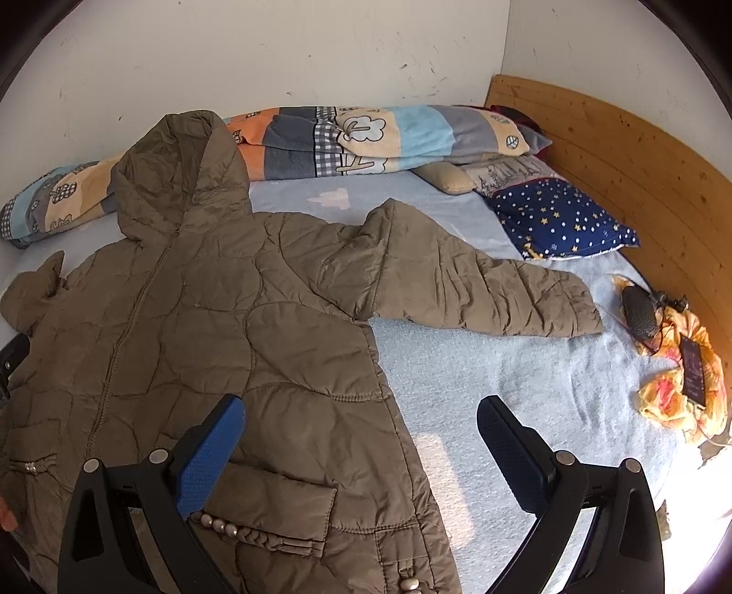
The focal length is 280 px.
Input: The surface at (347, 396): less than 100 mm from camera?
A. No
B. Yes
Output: A. No
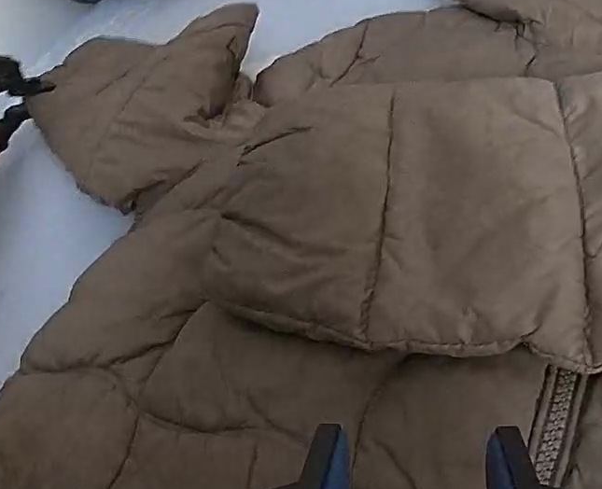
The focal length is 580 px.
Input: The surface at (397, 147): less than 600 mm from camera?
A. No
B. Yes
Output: B. Yes
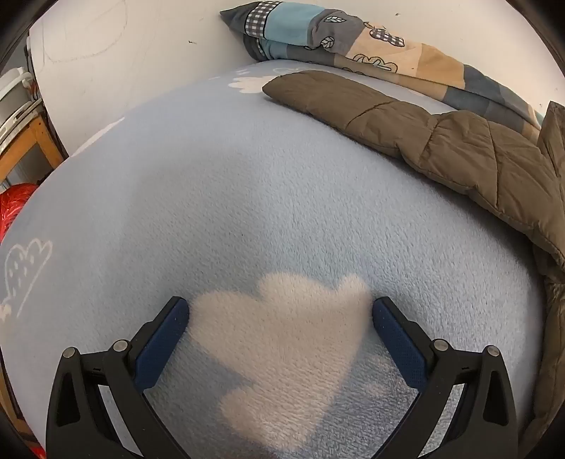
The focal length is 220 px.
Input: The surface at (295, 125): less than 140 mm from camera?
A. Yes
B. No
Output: B. No
